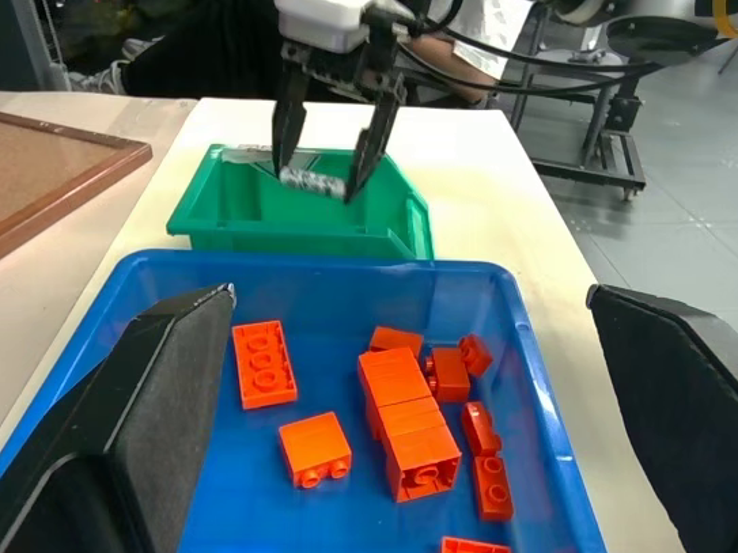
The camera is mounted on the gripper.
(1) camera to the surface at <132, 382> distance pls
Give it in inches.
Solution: 2.5 in.
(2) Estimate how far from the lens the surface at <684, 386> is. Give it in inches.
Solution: 2.8 in.
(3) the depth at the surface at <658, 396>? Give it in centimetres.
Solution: 7.8 cm.
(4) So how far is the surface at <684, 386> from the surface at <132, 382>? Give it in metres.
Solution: 0.072 m.
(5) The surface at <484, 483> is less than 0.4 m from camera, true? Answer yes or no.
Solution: Yes.
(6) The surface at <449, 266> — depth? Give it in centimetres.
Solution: 32.2 cm.
